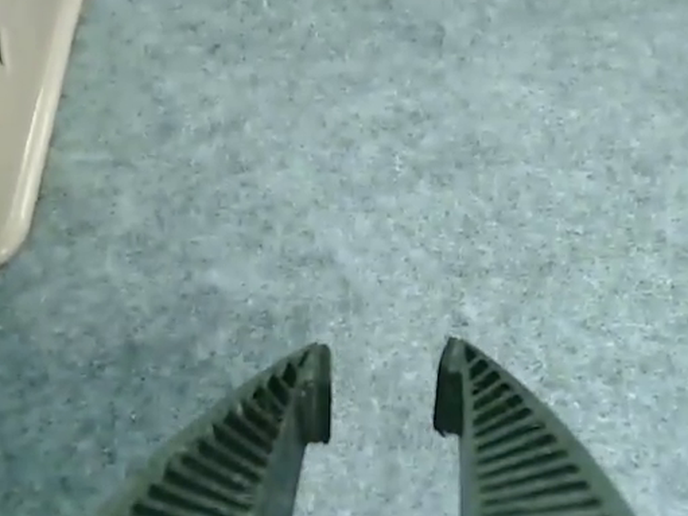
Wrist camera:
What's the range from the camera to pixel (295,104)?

The distance between the lens and pixel (295,104) is 0.230 metres.

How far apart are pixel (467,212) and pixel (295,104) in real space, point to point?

The straight-line distance between pixel (467,212) and pixel (295,104) is 0.077 metres.

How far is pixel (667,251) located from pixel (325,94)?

In the real scene, pixel (667,251) and pixel (325,94) are separated by 0.138 metres, point to point.

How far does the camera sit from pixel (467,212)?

From the look of it, pixel (467,212) is 0.215 metres from the camera.

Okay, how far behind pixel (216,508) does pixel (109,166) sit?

Seen from the camera, pixel (109,166) lies further off than pixel (216,508) by about 0.127 metres.

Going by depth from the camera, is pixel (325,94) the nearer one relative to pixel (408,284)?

No

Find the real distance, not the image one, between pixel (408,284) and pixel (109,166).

Going straight from pixel (408,284) to pixel (109,166) covers 0.110 metres.

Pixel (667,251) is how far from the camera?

The z-distance from the camera to pixel (667,251) is 0.212 metres.

